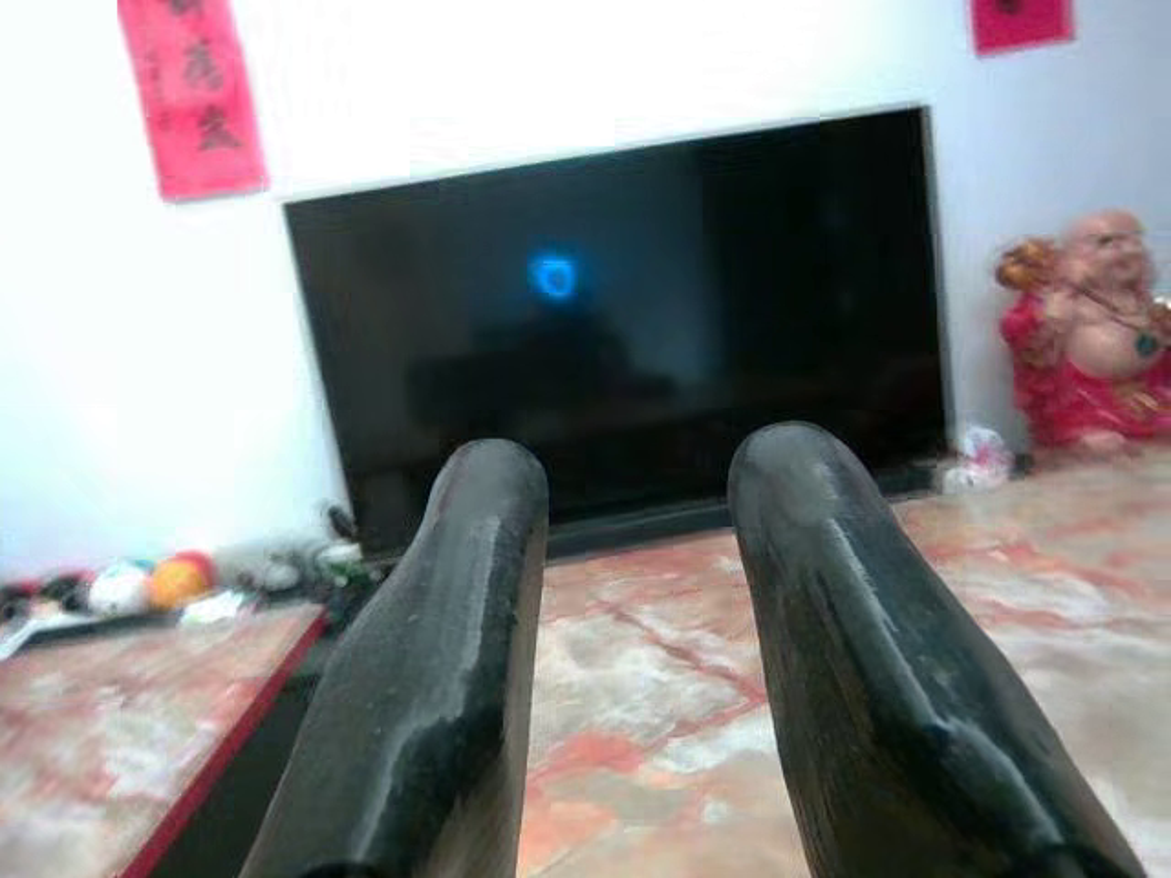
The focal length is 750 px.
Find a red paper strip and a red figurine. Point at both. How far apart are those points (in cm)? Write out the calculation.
Red paper strip: pixel (191, 90), depth ≈ 126.8 cm
Red figurine: pixel (1095, 330), depth ≈ 123.2 cm
Gap across the image ≈ 158.3 cm
Depth gap = 126.8 - 123.2 = 3.6 cm
Distance = √(gap across the image² + depth gap²) = √(158.3² + 3.6²) = 158.3 cm
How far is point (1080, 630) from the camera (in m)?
0.55
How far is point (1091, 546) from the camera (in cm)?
70.6
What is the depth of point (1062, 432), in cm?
126.3
